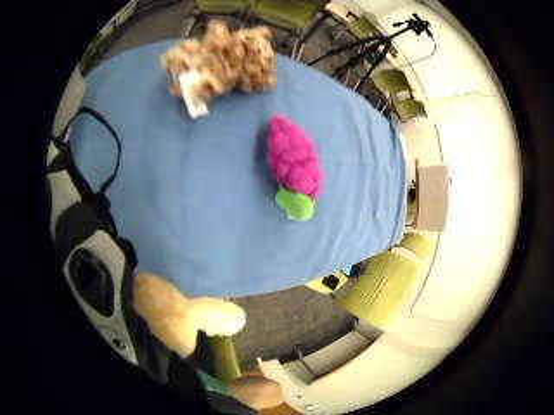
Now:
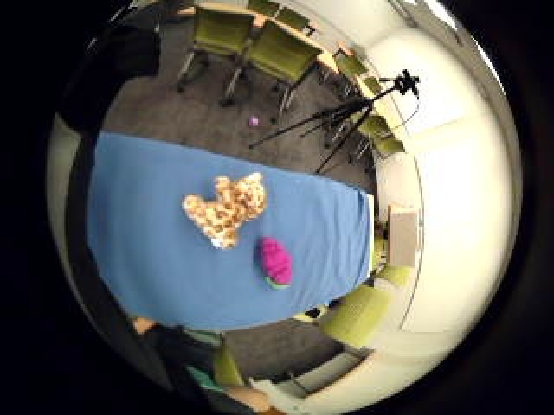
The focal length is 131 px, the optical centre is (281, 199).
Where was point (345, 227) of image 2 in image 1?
[381, 153]
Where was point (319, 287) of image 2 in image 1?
[354, 232]
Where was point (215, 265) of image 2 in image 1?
[190, 157]
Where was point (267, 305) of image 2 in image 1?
[279, 247]
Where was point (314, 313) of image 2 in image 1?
[331, 283]
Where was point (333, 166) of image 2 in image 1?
hidden
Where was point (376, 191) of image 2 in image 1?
hidden
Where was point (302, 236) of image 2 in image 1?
[330, 139]
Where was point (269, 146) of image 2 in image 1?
hidden
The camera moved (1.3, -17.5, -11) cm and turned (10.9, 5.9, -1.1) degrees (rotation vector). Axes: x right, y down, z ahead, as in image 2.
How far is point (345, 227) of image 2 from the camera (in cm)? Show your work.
Same point in image 1: (381, 153)
Lens distortion: too large to triangulate
Estimated depth ≈ 46.8 cm
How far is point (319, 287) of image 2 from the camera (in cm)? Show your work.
Same point in image 1: (354, 232)
Lens distortion: too large to triangulate
Estimated depth ≈ 38.3 cm
